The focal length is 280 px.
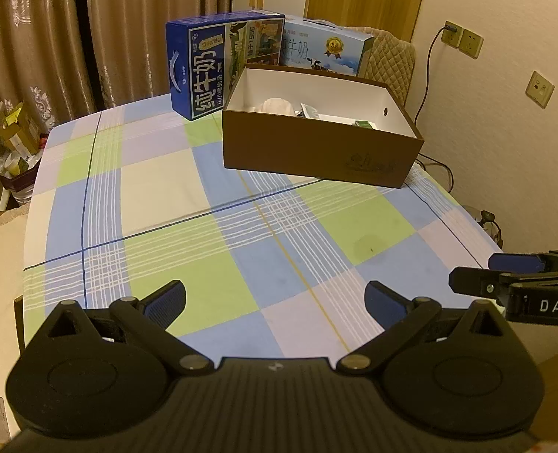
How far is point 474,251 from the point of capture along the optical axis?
410mm

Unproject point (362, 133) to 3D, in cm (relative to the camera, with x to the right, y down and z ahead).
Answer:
(13.3, -14.7, 40.8)

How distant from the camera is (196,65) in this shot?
0.476 meters

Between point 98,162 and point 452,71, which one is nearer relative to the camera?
point 98,162

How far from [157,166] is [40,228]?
25.5 centimetres

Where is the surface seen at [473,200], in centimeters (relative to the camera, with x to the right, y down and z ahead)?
(72.7, -8.9, 83.7)

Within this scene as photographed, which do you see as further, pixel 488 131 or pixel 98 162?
pixel 488 131

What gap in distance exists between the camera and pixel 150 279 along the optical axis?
1.097 ft

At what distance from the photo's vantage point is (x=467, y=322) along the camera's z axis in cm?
6.9

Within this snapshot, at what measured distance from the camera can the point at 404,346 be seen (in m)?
0.067

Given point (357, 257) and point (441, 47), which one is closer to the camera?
point (357, 257)

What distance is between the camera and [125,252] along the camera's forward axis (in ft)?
1.156

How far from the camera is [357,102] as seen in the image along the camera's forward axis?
0.602 m

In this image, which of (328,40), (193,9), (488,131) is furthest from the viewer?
(193,9)

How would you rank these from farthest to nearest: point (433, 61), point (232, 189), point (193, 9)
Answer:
point (193, 9)
point (433, 61)
point (232, 189)

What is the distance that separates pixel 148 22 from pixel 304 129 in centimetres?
132.3

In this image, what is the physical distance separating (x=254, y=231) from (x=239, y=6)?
126.7 centimetres

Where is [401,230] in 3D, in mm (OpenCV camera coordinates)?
(206, 7, 433)

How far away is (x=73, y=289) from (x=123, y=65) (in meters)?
1.431

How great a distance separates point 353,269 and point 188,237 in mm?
241

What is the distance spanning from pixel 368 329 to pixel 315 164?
0.933 ft

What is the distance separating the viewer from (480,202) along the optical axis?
812 mm

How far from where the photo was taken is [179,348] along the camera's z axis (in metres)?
0.066
